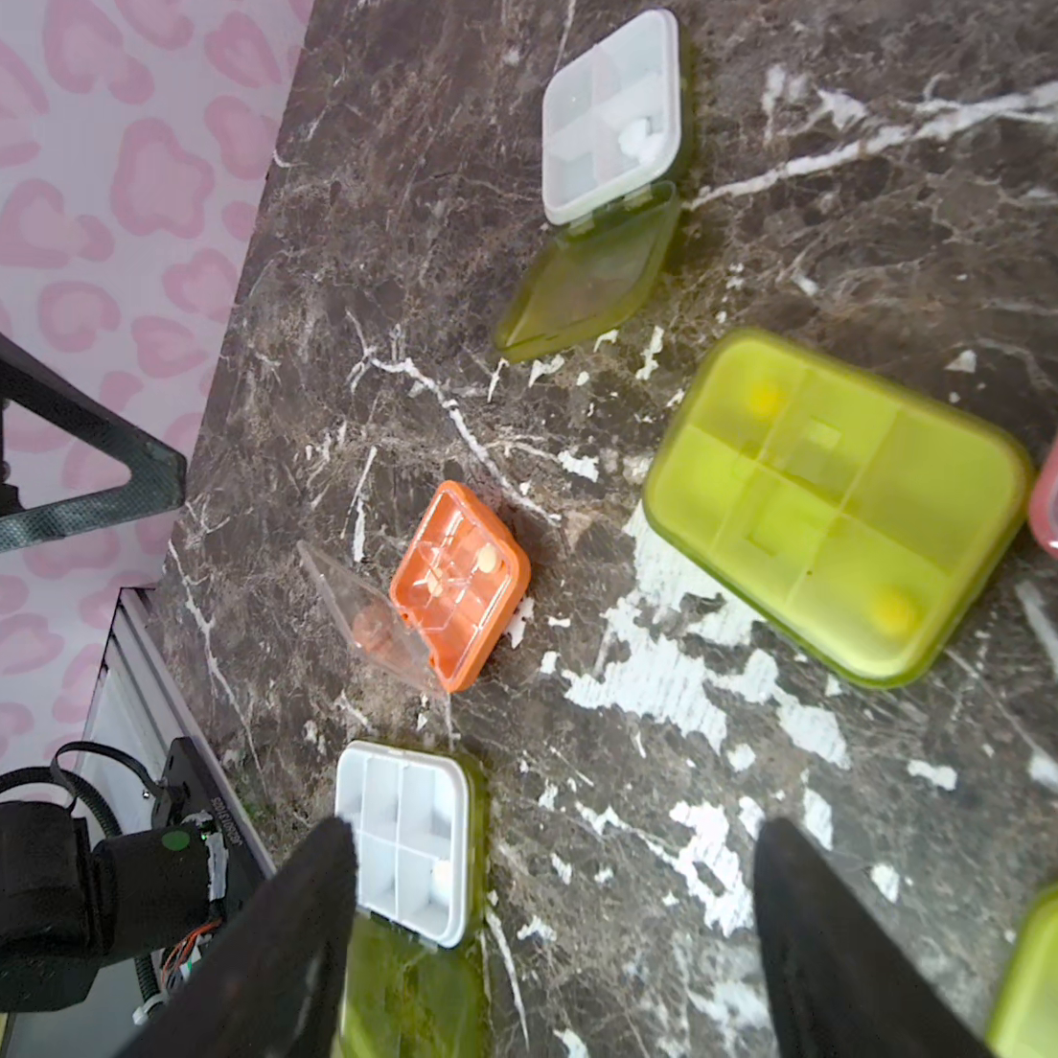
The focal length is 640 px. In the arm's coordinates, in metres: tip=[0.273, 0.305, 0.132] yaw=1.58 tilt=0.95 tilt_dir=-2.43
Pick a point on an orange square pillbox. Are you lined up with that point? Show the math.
Orange square pillbox: at (491, 621)
Spot straight below the gripper: (842, 748)
Offset right in the image ~ -0.130 m
Offset up in the image ~ 0.034 m
Image right, in the arm's axes = (cos(yaw), sin(yaw)) = (cos(1.58), sin(1.58)) = (-0.009, 1.000)
Image up, in the arm's axes = (-sin(yaw), cos(yaw)) = (-1.000, -0.009)
Move = offset right * image right + offset up * image up = -0.130 * (-0.009, 1.000) + 0.034 * (-1.000, -0.009) = (-0.033, -0.130) m
Goal = tip + move = (0.273, 0.305) + (-0.033, -0.130) = (0.240, 0.175) m
Distance to move = sqrt((-0.033)**2 + (-0.130)**2) = 0.134 m
Lined up (within 0.02 m)? 0.134 >= 0.02, so no
